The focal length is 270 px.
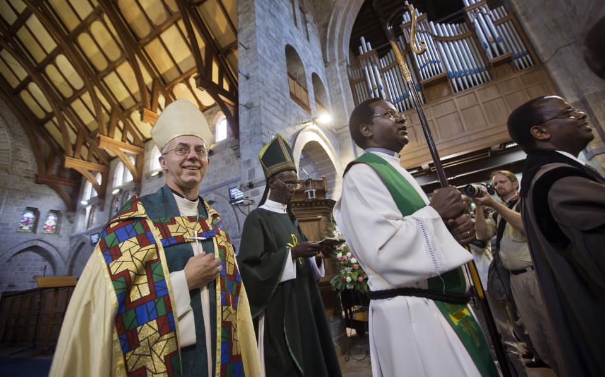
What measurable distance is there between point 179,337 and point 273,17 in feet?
22.9

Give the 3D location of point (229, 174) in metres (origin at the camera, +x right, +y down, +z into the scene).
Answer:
(-2.47, -0.47, 9.01)

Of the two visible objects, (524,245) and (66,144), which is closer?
(524,245)

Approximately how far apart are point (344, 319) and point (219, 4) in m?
8.42

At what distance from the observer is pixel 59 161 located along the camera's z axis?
44.1ft

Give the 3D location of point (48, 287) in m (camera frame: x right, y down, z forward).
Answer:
(-5.55, 2.15, 5.83)

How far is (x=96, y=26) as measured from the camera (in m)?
9.18

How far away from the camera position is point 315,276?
204 centimetres

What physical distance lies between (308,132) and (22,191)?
44.9 feet

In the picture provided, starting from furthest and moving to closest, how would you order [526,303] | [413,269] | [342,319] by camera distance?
[342,319], [526,303], [413,269]

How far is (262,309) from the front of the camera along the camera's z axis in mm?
1649

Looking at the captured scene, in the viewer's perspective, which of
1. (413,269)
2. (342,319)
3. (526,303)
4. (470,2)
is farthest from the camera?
(470,2)

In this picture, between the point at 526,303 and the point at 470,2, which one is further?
the point at 470,2

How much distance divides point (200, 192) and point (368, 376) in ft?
26.1

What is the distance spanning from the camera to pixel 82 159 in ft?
40.6

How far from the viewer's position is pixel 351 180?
40.6 inches

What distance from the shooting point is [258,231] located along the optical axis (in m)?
1.86

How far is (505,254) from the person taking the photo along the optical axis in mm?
2104

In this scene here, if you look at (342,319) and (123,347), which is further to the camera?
(342,319)

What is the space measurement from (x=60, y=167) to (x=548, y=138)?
18.0m

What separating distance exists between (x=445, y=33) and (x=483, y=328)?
25.0 ft

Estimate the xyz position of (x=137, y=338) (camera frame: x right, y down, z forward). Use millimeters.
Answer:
(-524, 476, 850)

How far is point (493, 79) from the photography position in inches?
250
